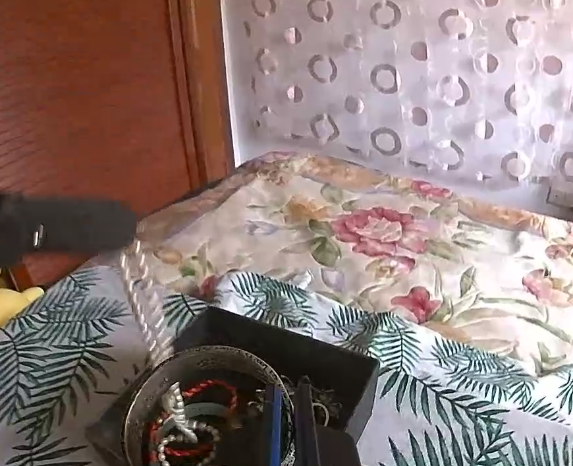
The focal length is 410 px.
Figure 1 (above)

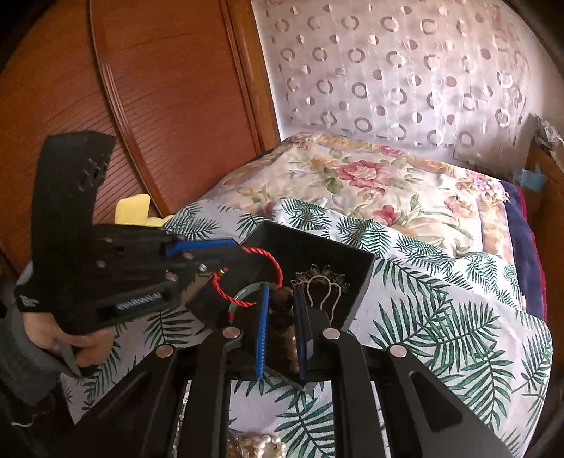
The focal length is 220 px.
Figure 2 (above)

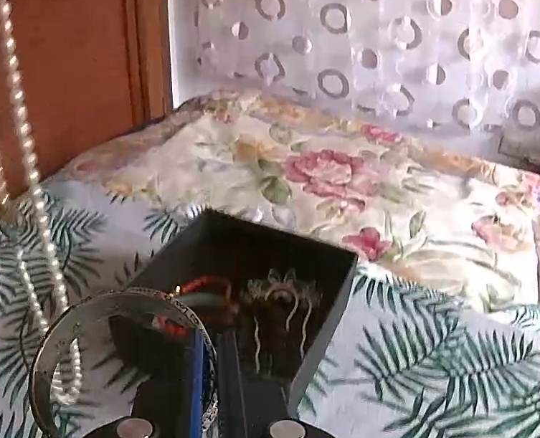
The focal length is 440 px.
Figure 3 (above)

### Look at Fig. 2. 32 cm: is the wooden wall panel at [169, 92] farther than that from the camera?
Yes

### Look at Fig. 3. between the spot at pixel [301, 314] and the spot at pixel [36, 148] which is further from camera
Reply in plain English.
The farther one is the spot at pixel [36, 148].

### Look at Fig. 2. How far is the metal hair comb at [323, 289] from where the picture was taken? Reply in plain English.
It's about 21.7 cm away.

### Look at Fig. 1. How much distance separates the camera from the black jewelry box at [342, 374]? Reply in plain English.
Depth: 23.8 cm.

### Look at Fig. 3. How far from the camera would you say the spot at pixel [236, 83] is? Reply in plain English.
Approximately 224.1 cm.

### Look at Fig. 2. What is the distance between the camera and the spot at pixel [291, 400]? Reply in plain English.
Maybe 15.0 cm.

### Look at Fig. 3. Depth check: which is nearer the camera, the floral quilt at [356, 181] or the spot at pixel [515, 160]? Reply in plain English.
The floral quilt at [356, 181] is closer to the camera.

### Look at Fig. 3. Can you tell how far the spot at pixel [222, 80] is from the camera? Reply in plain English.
The spot at pixel [222, 80] sits about 226.1 cm away.

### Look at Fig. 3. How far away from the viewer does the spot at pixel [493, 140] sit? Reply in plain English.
About 185.5 cm from the camera.

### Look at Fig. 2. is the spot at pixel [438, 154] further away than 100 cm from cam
Yes

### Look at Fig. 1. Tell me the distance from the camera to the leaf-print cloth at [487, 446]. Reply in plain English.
The leaf-print cloth at [487, 446] sits about 21.6 cm away.

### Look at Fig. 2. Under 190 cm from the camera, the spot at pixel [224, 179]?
Yes

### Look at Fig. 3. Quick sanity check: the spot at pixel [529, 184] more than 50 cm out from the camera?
Yes

